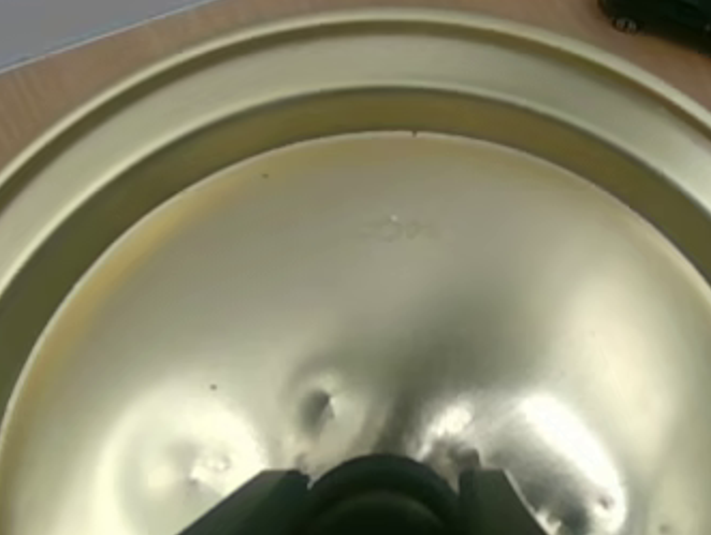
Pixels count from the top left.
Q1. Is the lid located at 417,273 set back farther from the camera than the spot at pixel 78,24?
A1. No

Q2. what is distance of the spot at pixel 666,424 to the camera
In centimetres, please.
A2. The camera is 14.8 cm from the spot at pixel 666,424.

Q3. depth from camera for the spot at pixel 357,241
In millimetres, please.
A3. I'd say 158 mm.

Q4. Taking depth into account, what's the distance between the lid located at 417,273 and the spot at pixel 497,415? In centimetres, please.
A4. They're about 3.0 cm apart.

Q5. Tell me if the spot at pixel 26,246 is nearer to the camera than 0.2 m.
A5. Yes

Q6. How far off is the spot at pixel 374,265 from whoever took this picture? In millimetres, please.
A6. It's roughly 157 mm from the lens.

